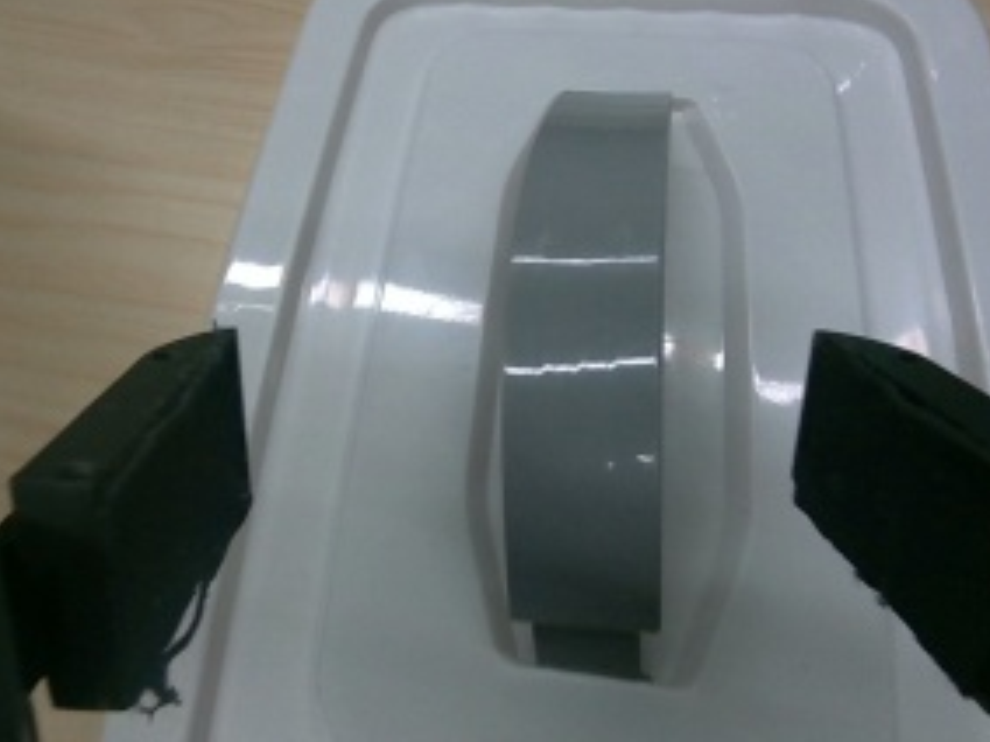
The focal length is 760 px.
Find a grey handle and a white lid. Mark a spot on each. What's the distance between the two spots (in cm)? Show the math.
Grey handle: at (589, 376), depth ≈ 12.2 cm
White lid: at (414, 131), depth ≈ 19.4 cm
Offset in the image plane ≈ 6.5 cm
Depth offset = 19.4 - 12.2 = 7.2 cm
Distance = √(offset in the image plane² + depth offset²) = √(6.5² + 7.2²) = 9.7 cm
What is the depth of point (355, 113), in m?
0.197
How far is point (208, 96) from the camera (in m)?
0.206
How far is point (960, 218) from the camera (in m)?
0.170
